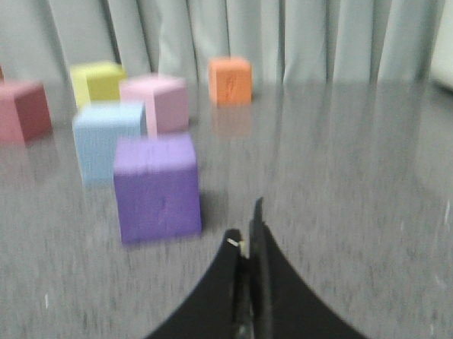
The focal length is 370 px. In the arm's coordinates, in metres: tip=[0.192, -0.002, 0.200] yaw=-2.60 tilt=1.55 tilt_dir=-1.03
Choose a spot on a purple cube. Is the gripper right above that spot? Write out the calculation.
Purple cube: at (154, 169)
Going straight down, the gripper lands: below the picture
Error right in the picture ≈ -0.066 m
Error up in the picture ≈ 0.142 m
Picture right, in the arm's axes = (cos(yaw), sin(yaw)) = (cos(-2.60), sin(-2.60)) = (-0.857, -0.516)
Picture up, in the arm's axes = (-sin(yaw), cos(yaw)) = (0.516, -0.857)
Move = error right × picture right + error up × picture up = -0.066 × (-0.857, -0.516) + 0.142 × (0.516, -0.857) = (0.130, -0.088) m
Goal = tip + move = (0.192, -0.002) + (0.130, -0.088) = (0.322, -0.090) m
Length of the move = √(0.130² + (-0.088)²) = 0.157 m
Lined up (within 0.02 m)? 0.157 ≥ 0.02, so no
